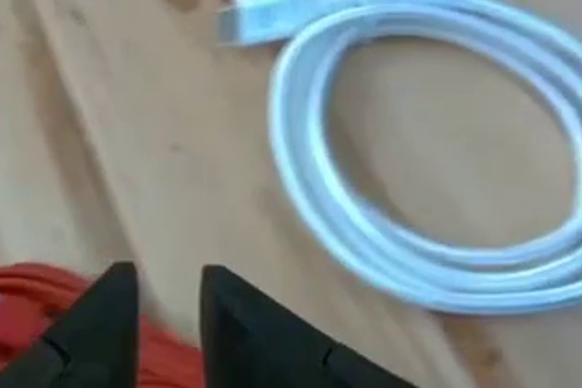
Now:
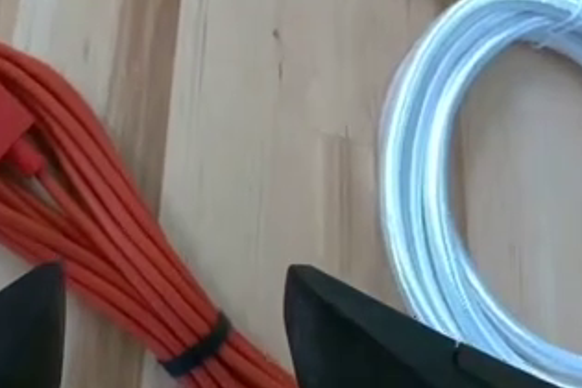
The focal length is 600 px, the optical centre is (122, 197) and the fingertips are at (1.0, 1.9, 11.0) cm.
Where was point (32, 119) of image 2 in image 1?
[42, 305]
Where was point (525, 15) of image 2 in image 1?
[337, 35]
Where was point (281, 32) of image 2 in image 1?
[179, 144]
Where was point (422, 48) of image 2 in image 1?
[274, 102]
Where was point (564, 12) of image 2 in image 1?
[362, 18]
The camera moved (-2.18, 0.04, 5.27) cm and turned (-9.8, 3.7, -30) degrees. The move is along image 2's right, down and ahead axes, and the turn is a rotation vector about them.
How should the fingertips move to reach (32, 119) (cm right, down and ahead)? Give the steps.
Match in image 1: (42, 305)
Lens distortion: small
With the camera's turn undone = (42, 305) rotated by (9.8, -3.7, 30) degrees = (-13, 142)
Disparity in x = -13 - 32 = -45 px
Pixels from centre = -13 - 122 = -135 px
Depth = (focal length * move right - pixels from centre * move ahead) / disparity = (600 * (-2.18) - (-135) * 5.27) / (-45) = (-1308 - (-711.45)) / (-45) = -596.55 / (-45) = 13.3 cm
Right of the camera = (x - centre x) * depth / focal length = (32 - 122) * 13.3 / 600 = -2.0 cm
Down from the camera = (y - centre y) * depth / focal length = (119 - 197) * 13.3 / 600 = -1.7 cm
Offset = (right, down, depth) - fingertips = (-2.0, -1.7, 13.3) - (1.0, 1.9, 11.0) = (-3.0, -3.6, 2.3) cm
Would the fingertips close on that exact spot? no
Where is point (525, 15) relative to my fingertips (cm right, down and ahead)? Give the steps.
Match in image 1: (337, 35)
Lens distortion: small
With the camera's turn undone = (337, 35) rotated by (9.8, -3.7, 30) degrees = (383, 55)
Disparity in x = 383 - 525 = -142 px
Pixels from centre = 383 - 122 = 261 px
Depth = (focal length * move right - pixels from centre * move ahead) / disparity = (600 * (-2.18) - 261 * 5.27) / (-142) = (-1308 - 1375.47) / (-142) = -2683.47 / (-142) = 18.9 cm
Right of the camera ~ 12.9 cm
Down from the camera ~ -5.8 cm
Offset = (right, down, depth) - fingertips = (12.9, -5.8, 18.9) - (1.0, 1.9, 11.0) = (11.9, -7.7, 7.9) cm
Would the fingertips close on that exact spot? no
